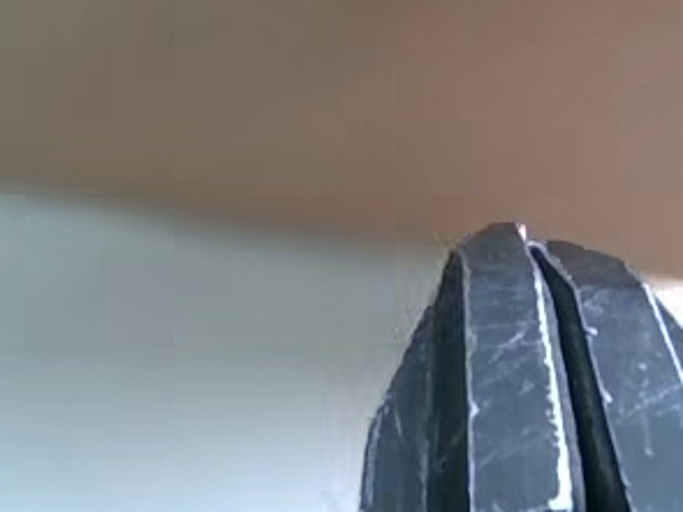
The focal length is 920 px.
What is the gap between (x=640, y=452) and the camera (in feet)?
0.197

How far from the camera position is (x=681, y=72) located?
4.29 inches

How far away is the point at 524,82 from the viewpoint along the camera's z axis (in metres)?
0.112

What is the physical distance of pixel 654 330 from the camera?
0.070 m

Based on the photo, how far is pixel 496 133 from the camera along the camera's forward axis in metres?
0.117

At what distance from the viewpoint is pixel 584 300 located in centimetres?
7.2

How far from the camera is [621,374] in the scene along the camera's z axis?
0.215 ft

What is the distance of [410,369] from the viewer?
7.3cm

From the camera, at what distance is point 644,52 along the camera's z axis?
10.8cm
